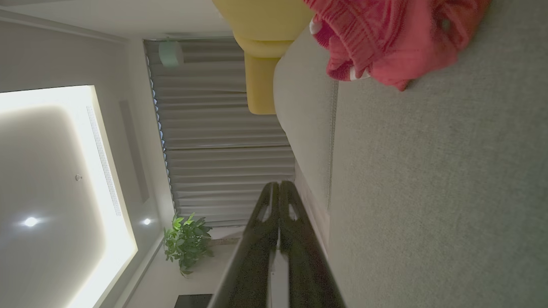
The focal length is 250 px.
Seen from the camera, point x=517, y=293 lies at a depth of 0.11 metres.
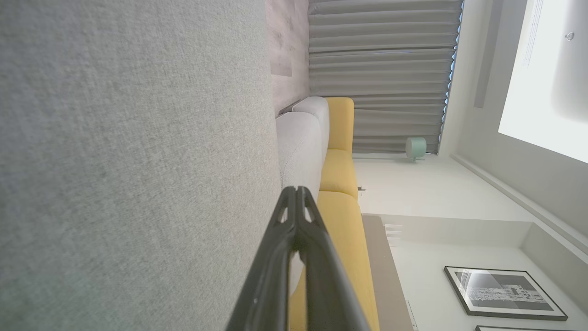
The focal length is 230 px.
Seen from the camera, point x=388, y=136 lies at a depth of 3.57 metres.
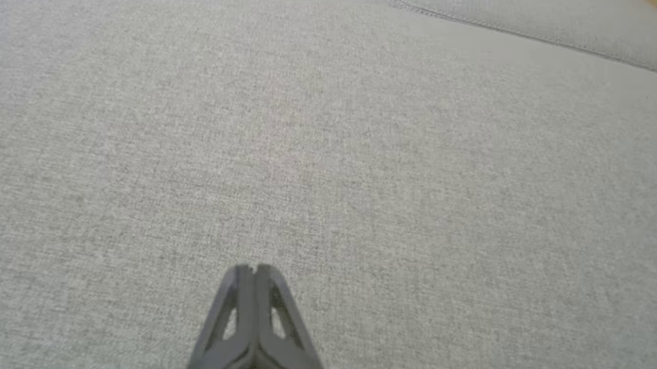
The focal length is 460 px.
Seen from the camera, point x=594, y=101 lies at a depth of 0.34 metres.
